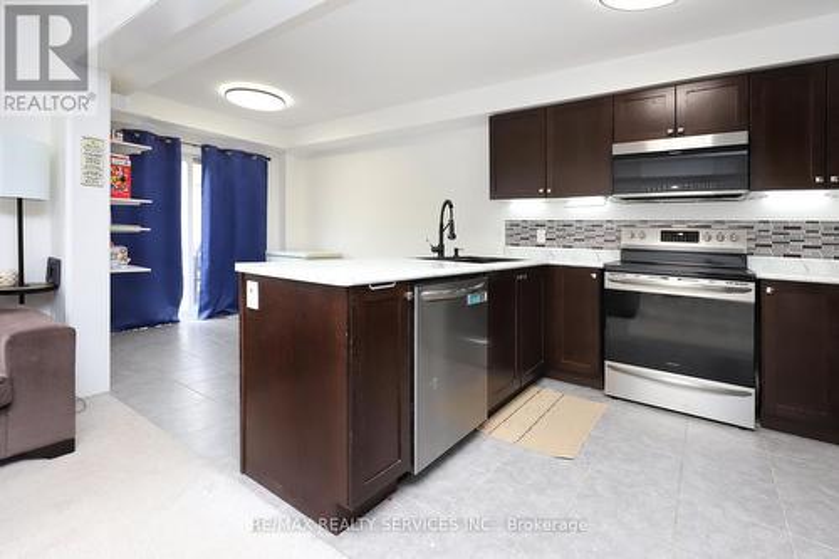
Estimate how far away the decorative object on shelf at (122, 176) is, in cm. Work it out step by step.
Endpoints: (120, 154), (120, 198)
Actual span ≈ 40.4 cm
Span in pixels = 198 − 154 = 44 px
Focal length ≈ 440 px
Distance from the camera = focal length × actual span ÷ span in pixels = 440 × 40.4 ÷ 44 = 404.0 cm
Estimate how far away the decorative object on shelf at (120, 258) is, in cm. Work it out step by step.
Endpoints: (119, 244), (119, 268)
Actual span ≈ 22.2 cm
Span in pixels = 268 − 244 = 24 px
Distance from the camera = focal length × actual span ÷ span in pixels = 440 × 22.2 ÷ 24 = 407.0 cm
